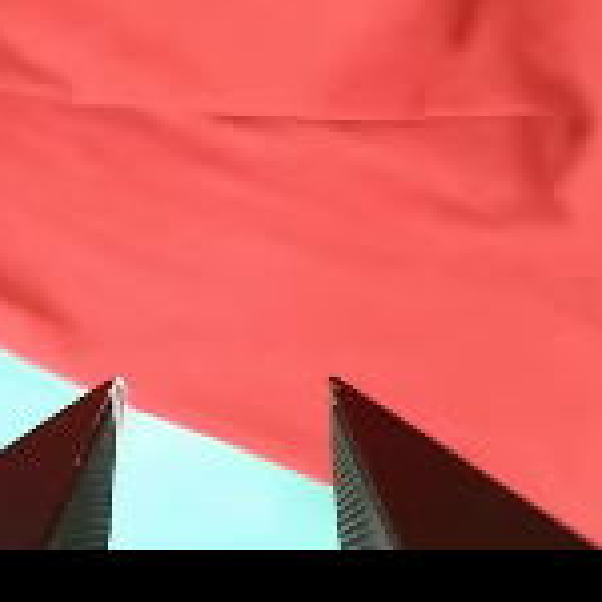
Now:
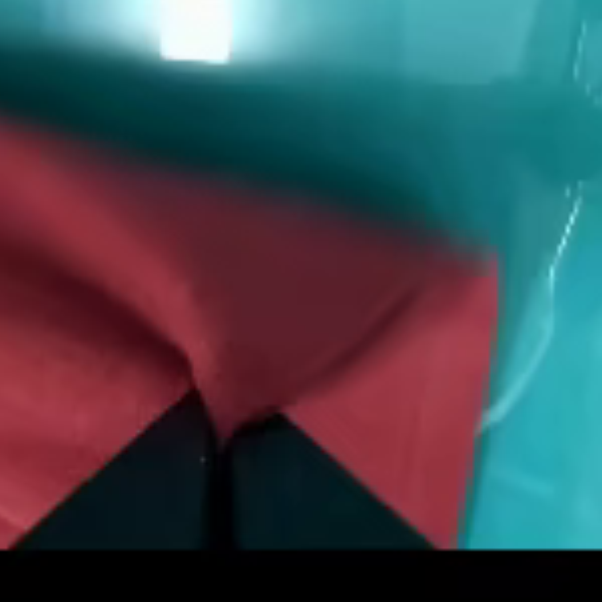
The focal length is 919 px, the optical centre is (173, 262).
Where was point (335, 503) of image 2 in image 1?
on the gripper
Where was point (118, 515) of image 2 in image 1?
on the gripper
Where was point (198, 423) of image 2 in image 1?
on the gripper
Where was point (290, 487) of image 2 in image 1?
on the gripper
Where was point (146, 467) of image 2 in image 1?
on the gripper
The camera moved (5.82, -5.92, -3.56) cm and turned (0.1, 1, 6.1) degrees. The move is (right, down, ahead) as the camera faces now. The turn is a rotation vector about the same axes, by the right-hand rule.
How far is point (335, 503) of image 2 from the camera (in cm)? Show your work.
Same point in image 1: it moves with the camera, so can't triangulate
Depth by eye ≈ 12.0 cm
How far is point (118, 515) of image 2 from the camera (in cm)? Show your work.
Same point in image 1: it moves with the camera, so can't triangulate
Depth by eye ≈ 11.3 cm
